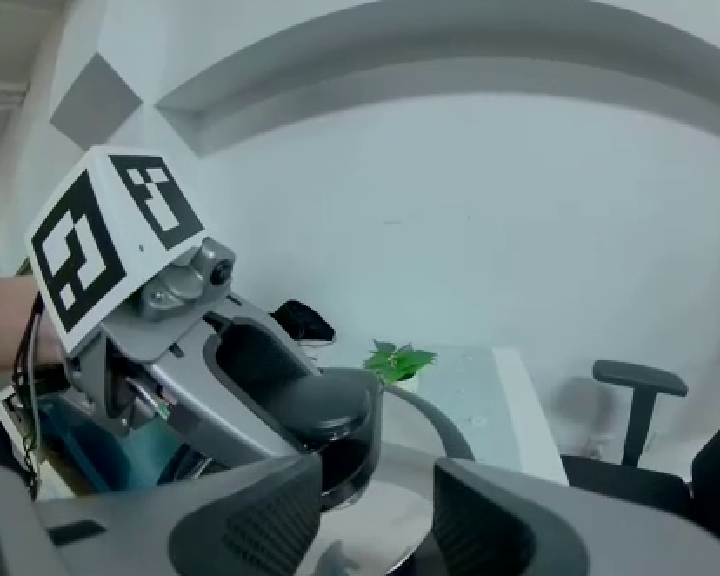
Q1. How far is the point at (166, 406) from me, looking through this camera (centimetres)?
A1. About 10.5 centimetres from the camera.

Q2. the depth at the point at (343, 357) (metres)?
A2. Maybe 0.577 metres.

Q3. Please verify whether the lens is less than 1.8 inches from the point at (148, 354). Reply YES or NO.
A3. NO.

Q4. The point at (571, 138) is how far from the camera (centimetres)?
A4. Its depth is about 45.5 centimetres.

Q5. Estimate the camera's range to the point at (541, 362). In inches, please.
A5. 22.8 inches or so.

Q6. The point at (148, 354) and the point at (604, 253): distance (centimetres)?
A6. approx 77.5 centimetres

